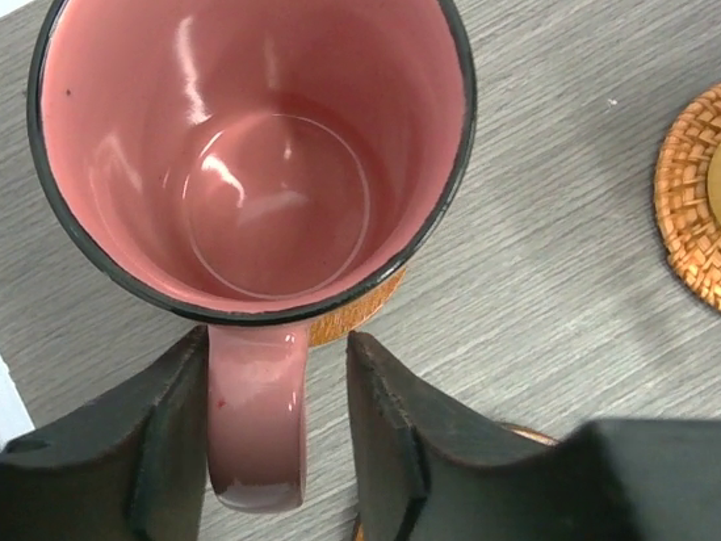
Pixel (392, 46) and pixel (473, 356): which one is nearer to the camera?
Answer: pixel (392, 46)
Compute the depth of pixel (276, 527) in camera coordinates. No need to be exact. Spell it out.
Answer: twenty-two centimetres
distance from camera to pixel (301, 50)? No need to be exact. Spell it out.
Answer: fourteen centimetres
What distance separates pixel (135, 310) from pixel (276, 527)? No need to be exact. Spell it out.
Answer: ten centimetres
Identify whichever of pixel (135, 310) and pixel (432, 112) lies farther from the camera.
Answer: pixel (135, 310)
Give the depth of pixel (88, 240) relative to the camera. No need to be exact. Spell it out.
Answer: ten centimetres
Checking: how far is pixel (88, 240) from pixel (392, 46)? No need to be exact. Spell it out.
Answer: eight centimetres
